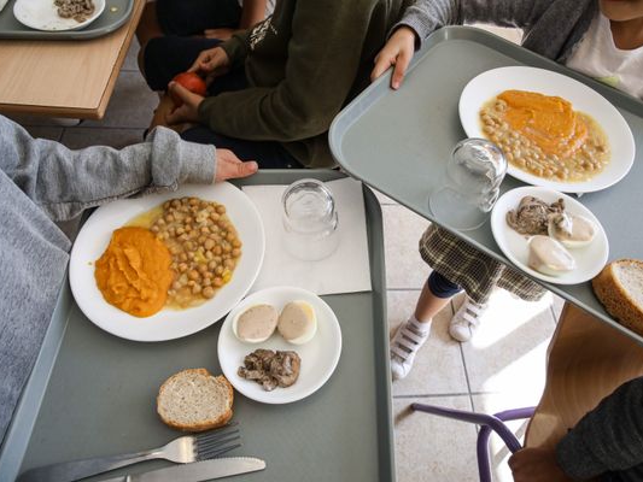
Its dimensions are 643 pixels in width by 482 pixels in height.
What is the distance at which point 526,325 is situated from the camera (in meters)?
1.73

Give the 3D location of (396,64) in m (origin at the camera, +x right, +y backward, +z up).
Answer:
(0.17, -1.09, 0.41)

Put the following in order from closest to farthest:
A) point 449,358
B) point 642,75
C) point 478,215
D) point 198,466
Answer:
point 198,466, point 478,215, point 642,75, point 449,358

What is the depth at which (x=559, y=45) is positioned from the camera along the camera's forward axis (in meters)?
1.16

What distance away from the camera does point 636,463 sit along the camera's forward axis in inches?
30.2

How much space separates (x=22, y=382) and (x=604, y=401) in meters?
1.01

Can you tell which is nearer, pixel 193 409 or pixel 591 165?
pixel 193 409

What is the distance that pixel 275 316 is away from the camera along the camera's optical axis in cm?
81

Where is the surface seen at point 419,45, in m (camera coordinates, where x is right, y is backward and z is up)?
(0.24, -1.14, 0.48)

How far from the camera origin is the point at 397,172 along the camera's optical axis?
0.98m

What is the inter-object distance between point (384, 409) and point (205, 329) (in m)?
0.34

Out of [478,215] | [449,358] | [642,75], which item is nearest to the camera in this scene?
[478,215]

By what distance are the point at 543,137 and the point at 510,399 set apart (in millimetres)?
951

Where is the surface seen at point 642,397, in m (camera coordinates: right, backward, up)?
(0.53, -0.76, -0.26)

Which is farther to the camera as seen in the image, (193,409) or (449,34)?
(449,34)

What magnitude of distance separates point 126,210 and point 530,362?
1.42 meters

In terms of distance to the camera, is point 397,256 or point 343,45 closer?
point 343,45

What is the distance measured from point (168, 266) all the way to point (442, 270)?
66 centimetres

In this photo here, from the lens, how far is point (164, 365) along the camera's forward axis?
80 centimetres

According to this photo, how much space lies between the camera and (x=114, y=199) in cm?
94

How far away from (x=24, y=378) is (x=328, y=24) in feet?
3.00

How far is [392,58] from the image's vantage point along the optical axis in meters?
1.09

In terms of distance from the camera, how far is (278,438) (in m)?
0.73
